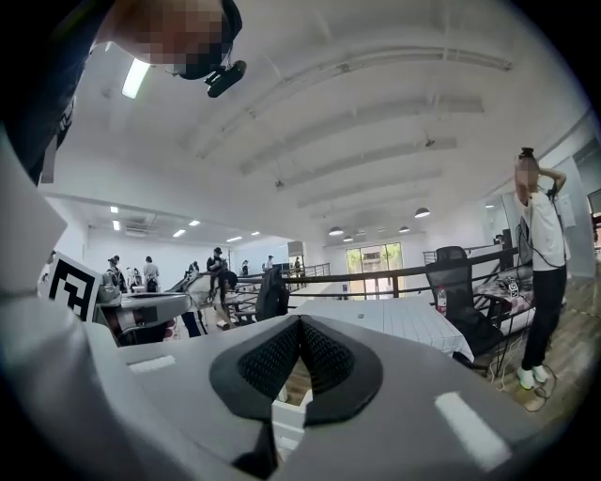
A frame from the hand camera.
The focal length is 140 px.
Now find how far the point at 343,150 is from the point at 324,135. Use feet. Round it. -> 3 feet
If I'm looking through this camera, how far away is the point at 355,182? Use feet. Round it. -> 13 feet
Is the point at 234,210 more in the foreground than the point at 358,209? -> Yes
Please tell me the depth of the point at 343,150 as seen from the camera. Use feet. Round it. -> 9 feet
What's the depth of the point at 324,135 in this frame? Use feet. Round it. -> 7 feet
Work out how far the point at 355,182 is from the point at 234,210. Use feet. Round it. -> 12 feet
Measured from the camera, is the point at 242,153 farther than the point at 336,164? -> No
